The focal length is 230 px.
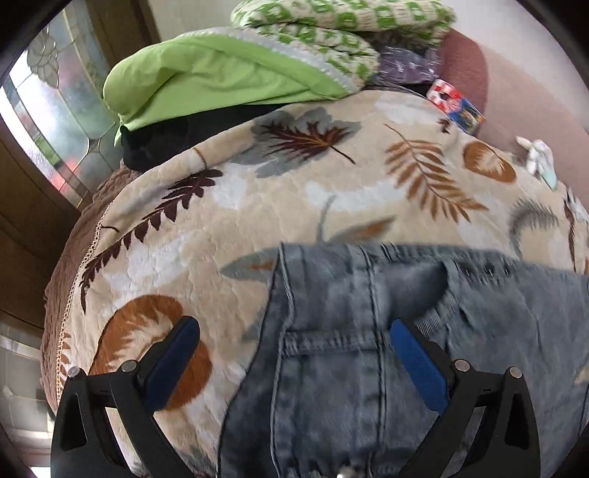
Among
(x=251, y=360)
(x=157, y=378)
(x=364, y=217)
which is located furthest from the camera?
(x=364, y=217)

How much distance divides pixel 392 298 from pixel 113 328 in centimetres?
25.2

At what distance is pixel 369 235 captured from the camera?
19.6 cm

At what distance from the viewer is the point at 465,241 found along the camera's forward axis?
0.190 metres

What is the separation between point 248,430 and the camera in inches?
4.27

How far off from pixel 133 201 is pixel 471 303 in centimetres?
34.9

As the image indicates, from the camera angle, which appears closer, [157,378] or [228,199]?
[157,378]

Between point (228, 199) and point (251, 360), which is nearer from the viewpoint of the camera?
point (251, 360)

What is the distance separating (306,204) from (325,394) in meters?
0.168

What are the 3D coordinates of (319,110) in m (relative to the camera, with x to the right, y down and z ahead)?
(0.037, -0.205, 0.278)

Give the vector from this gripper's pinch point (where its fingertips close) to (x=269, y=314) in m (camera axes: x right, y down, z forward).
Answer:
(-0.018, 0.013, 0.039)

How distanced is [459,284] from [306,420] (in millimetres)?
150

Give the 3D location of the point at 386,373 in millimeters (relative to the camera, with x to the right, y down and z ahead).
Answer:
(56, 72, 114)

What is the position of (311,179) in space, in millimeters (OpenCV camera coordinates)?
(19, -79, 233)

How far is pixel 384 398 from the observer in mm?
104

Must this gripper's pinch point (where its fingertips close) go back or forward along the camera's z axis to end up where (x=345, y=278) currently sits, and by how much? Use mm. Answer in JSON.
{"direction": "forward", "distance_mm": 32}

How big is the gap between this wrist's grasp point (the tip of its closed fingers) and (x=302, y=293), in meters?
0.026

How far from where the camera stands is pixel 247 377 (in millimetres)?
146

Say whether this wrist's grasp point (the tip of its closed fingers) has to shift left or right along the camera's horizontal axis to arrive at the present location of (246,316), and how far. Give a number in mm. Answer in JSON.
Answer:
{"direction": "left", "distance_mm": 37}

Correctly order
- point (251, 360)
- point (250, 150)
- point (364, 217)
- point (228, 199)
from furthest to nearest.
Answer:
point (250, 150) → point (228, 199) → point (364, 217) → point (251, 360)

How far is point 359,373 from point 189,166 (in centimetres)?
26.3

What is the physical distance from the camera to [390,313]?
142mm

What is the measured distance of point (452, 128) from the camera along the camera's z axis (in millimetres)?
283

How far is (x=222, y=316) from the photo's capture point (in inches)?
6.77

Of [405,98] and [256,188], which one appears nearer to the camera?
[256,188]

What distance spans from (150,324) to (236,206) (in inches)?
5.70

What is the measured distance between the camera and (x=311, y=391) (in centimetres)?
11.7
